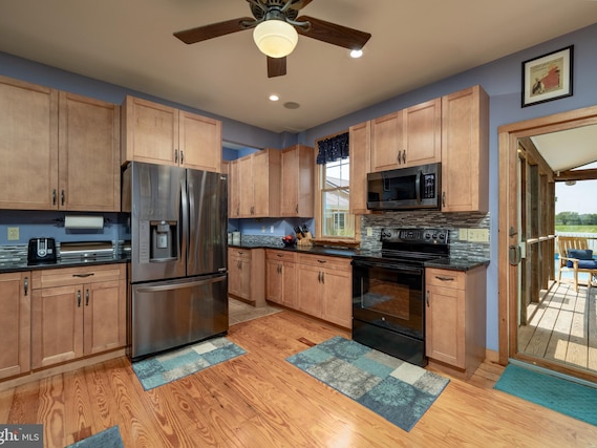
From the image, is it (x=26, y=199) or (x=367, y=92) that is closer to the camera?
(x=26, y=199)

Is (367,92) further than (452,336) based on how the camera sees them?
Yes

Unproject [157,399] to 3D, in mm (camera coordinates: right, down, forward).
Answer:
(-994, 1246, 1994)

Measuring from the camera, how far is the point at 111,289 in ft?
8.39

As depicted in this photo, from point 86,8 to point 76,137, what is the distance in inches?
44.6

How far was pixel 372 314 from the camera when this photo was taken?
8.91 feet

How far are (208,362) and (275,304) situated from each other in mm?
1654

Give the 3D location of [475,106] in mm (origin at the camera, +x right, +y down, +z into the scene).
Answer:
(1546, -1021, 2354)

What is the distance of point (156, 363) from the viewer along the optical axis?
2.51 meters

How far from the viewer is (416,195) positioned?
2661 mm

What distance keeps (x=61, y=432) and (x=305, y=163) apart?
3.73m

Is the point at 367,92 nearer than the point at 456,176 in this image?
No

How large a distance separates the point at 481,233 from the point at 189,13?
3.06m

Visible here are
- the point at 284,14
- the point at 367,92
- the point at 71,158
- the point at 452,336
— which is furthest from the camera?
the point at 367,92

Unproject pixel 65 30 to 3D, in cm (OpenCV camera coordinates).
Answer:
(-183, -152, 223)

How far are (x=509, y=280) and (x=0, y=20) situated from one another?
15.1ft

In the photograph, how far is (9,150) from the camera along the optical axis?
237 centimetres

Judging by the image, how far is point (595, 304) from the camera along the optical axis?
319 centimetres

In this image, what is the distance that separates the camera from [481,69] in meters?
2.59

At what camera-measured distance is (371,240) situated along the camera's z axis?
351 cm

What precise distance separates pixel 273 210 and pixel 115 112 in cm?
233

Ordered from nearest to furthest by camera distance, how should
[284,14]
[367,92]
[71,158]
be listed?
[284,14], [71,158], [367,92]

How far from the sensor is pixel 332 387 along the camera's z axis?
2096mm
